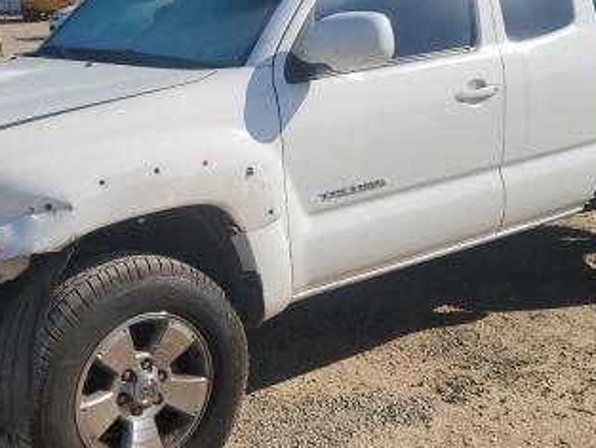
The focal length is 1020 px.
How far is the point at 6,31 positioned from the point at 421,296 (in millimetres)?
28405

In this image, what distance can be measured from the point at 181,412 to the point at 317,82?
1.29 m

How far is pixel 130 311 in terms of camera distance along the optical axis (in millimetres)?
3213

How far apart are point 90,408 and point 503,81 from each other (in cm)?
228

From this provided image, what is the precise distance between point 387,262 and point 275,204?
2.33 ft

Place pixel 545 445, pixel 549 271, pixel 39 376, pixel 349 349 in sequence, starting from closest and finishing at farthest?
pixel 39 376
pixel 545 445
pixel 349 349
pixel 549 271

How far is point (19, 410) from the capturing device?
3049 mm

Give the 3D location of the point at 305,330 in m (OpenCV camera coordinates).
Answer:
(0.04, 0.53, 5.10)

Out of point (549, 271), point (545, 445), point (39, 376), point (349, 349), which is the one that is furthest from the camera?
point (549, 271)

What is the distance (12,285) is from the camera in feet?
11.1

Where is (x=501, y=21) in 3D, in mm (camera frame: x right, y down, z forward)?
(879, -873, 4470)

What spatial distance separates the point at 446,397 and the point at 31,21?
1326 inches

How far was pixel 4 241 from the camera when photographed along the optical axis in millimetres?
2926

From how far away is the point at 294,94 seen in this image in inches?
146

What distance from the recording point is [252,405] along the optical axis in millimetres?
4264

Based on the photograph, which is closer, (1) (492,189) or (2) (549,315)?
(1) (492,189)

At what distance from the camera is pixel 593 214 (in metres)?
7.33

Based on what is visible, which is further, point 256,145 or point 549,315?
point 549,315

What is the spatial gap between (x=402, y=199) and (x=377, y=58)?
0.69 metres

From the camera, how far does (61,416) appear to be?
10.2 feet

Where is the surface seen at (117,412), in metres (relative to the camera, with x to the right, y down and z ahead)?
(-0.59, 0.62, 3.31)

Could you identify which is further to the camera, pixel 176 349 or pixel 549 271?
pixel 549 271

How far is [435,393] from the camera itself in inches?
171
